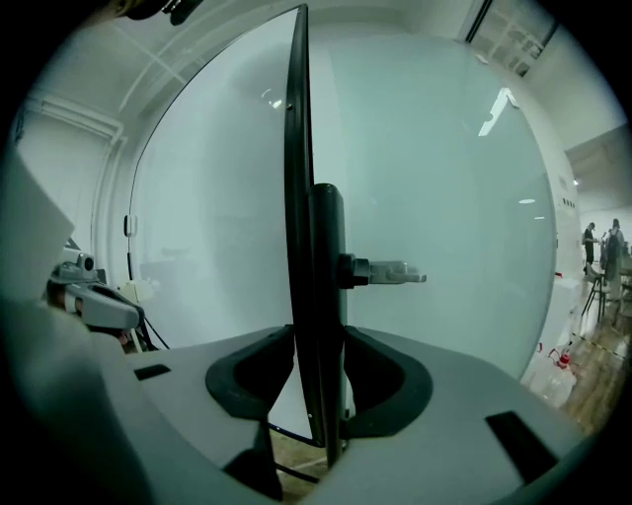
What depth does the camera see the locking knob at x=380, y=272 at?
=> It's about 451 millimetres away.
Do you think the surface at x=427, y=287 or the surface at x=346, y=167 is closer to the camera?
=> I'd say the surface at x=427, y=287.
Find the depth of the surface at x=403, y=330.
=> Approximately 433 millimetres.
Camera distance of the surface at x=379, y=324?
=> Roughly 464 millimetres from the viewpoint.
